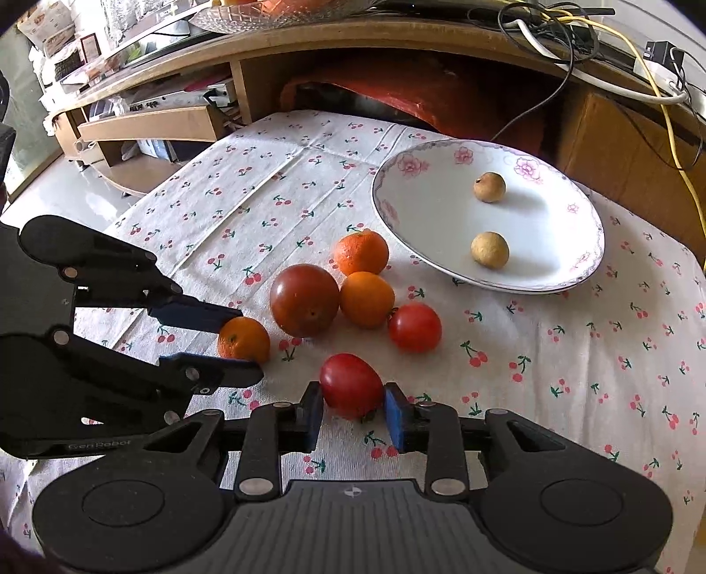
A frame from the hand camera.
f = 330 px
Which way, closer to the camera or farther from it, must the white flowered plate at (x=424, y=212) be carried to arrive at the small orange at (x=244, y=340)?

closer

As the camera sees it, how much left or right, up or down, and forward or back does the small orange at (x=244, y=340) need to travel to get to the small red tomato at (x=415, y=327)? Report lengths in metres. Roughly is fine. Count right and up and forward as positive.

[0.09, 0.01, 0.00]

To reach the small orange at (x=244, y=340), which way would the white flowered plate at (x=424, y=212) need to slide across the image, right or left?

left

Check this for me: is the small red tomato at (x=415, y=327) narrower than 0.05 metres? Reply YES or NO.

YES

